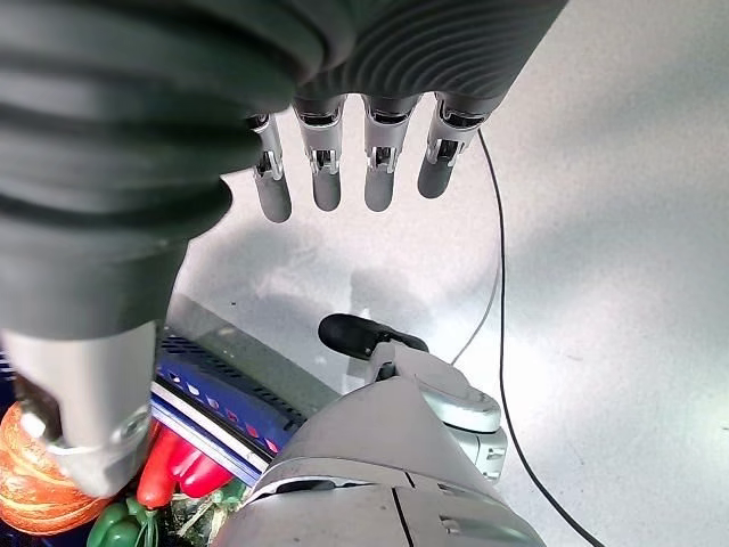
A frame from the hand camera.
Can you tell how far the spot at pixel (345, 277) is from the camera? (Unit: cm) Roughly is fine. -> 64 cm.
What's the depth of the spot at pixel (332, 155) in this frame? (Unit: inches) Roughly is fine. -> 6 in.
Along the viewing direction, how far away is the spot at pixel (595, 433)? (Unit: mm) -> 546 mm.
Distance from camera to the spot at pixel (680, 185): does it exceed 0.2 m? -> Yes.
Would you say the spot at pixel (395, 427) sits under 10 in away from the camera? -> Yes.
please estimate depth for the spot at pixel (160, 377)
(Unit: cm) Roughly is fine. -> 35 cm.
